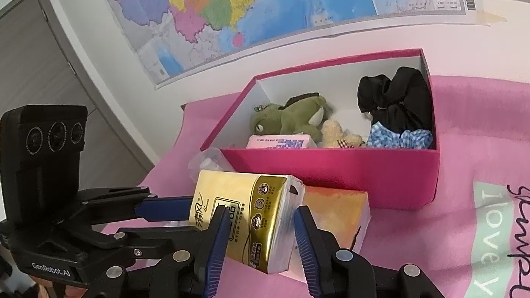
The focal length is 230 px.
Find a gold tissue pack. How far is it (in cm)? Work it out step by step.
Location: (250, 211)
Edges: (235, 260), (253, 173)
Size in the image = sqrt((253 - 235)^2 + (260 - 173)^2) = 89 px
Physical size: about 4.6 cm
Depth = focal length * physical size / size in the image = 230 * 4.6 / 89 = 11.9 cm
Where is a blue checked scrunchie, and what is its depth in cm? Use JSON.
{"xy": [399, 137], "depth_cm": 22.1}
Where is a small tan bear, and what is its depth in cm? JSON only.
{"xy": [340, 134], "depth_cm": 24.3}
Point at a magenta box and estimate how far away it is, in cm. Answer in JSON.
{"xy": [336, 174], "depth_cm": 20.6}
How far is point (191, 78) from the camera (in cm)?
60.1
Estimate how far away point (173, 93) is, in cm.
71.3
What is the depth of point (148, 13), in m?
0.487
